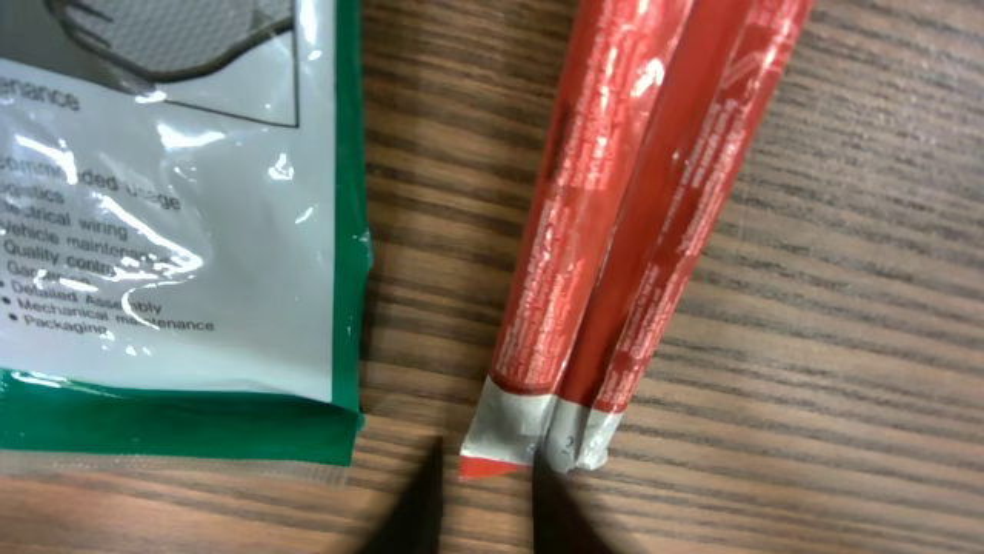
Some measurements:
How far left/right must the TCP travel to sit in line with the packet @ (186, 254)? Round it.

5 cm left to line up with the packet @ (186, 254).

